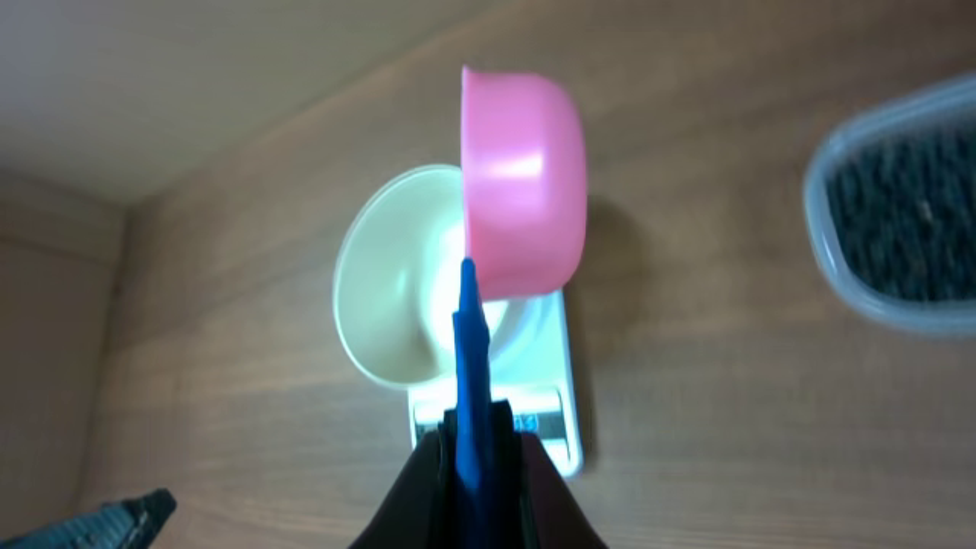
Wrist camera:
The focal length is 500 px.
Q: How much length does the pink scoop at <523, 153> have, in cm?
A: 6.6 cm.
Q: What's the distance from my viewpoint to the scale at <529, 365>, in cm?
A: 38.5 cm.
